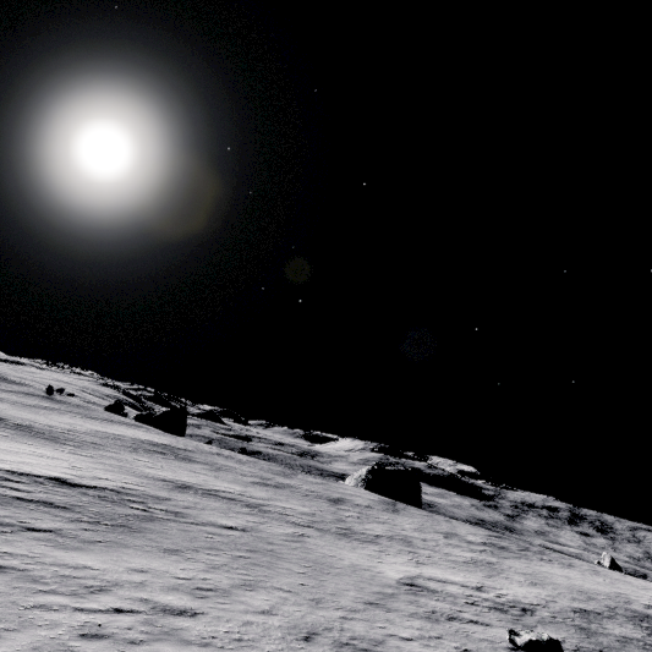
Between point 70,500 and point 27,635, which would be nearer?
point 27,635

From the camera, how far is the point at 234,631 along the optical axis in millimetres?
8490

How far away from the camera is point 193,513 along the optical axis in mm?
19453

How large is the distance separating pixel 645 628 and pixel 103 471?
30.0 metres

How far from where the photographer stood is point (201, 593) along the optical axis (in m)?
10.1

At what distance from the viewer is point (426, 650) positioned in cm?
1009

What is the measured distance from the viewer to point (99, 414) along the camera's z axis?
230ft

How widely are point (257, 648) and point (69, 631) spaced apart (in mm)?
3283

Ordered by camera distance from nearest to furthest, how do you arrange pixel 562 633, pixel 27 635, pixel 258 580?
pixel 27 635, pixel 258 580, pixel 562 633

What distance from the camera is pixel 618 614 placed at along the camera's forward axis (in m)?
21.1

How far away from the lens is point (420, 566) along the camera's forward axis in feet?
67.9

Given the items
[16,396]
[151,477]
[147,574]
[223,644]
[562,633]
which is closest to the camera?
[223,644]

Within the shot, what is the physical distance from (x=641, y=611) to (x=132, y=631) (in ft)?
97.4

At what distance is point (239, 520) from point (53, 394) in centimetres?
7522

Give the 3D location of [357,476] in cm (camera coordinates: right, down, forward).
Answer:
(594, 2647, 7021)

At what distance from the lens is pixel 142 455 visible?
37252 mm

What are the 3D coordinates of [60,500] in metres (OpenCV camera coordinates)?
(-9.69, 6.44, 15.51)

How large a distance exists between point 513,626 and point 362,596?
5.90 m

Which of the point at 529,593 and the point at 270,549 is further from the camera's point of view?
the point at 529,593

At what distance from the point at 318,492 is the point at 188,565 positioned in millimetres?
35626

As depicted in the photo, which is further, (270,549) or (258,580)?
(270,549)

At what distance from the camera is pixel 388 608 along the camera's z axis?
41.9ft

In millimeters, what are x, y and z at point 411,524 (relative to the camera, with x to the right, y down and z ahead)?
(8457, 19155, 38519)
